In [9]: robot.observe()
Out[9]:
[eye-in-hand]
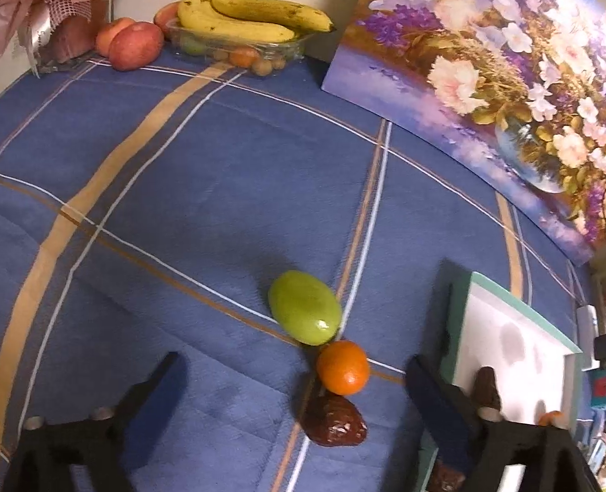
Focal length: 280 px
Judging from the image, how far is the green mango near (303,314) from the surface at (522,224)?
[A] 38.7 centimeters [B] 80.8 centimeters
A

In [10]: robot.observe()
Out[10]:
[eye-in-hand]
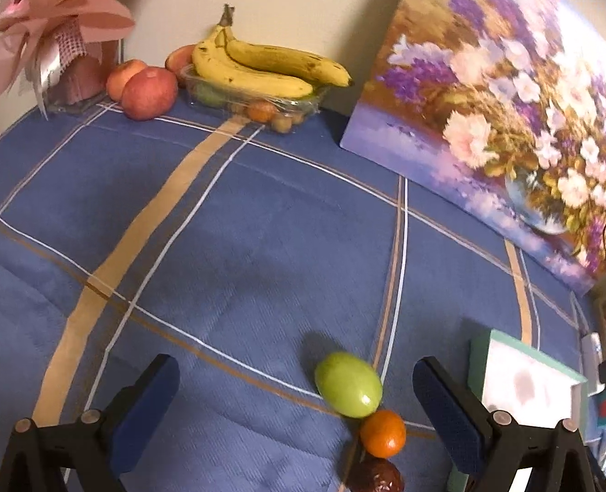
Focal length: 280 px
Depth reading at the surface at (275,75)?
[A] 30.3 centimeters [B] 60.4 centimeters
A

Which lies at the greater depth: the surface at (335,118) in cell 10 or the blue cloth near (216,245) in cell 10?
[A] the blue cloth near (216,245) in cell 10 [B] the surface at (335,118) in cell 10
B

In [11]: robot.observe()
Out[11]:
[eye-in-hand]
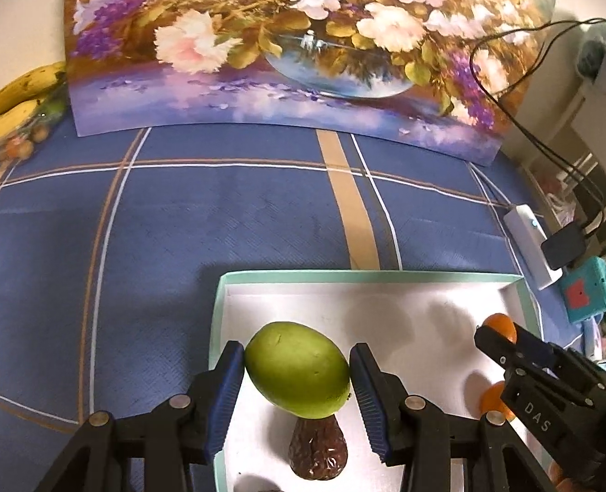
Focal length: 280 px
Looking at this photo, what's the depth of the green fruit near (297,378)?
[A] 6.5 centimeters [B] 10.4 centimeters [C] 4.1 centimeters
B

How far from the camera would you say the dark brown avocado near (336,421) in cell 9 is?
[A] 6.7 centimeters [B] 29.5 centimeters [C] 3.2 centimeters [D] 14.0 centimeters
D

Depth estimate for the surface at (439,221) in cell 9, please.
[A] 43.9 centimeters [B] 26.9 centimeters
B

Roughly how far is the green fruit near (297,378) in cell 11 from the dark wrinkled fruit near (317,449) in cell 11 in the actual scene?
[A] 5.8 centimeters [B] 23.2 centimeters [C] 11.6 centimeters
A

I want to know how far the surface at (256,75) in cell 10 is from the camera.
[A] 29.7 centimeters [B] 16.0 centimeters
A

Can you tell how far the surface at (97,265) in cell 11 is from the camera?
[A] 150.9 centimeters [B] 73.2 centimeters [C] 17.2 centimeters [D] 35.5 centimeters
C

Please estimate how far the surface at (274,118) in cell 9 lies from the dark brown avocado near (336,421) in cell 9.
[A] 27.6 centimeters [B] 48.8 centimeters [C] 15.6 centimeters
A

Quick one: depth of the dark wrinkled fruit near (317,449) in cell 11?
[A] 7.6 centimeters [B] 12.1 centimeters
B

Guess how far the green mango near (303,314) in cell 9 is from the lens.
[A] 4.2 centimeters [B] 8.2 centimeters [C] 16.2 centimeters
C

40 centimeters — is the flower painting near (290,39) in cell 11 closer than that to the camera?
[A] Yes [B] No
A

